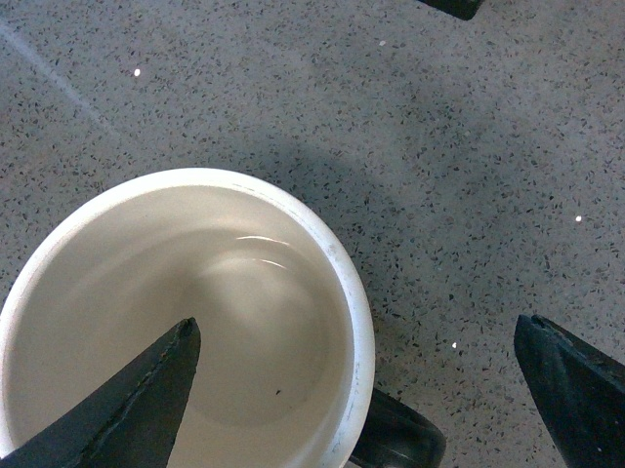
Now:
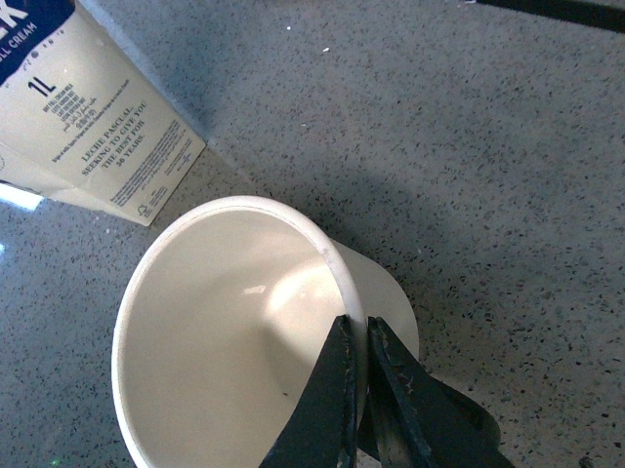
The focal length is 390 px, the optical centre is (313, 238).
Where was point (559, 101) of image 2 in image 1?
[268, 20]
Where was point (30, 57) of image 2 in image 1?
out of view
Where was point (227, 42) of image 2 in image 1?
out of view
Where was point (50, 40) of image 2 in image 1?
out of view
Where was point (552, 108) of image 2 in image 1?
[261, 25]
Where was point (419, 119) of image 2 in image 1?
[140, 27]
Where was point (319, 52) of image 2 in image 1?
out of view
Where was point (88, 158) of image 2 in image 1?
out of view
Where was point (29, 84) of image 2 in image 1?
out of view
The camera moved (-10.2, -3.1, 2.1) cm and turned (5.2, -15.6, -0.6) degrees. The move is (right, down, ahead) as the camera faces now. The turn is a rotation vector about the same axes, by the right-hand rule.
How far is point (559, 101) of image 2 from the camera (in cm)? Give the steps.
Same point in image 1: (268, 20)
Lens distortion: small
Without the rotation = (268, 20) rotated by (-5.2, 15.6, 0.6) degrees = (377, 63)
Disparity in x = 377 - 559 = -182 px
Pixels from centre = 377 - 313 = 64 px
Depth = (focal length * move right - pixels from centre * move ahead) / disparity = (390 * (-10.2) - 64 * 2.1) / (-182) = (-3978 - 134.4) / (-182) = -4112.4 / (-182) = 22.6 cm
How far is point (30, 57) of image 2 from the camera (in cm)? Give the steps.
Same point in image 1: out of view, so can't triangulate
Depth ≈ 16.0 cm
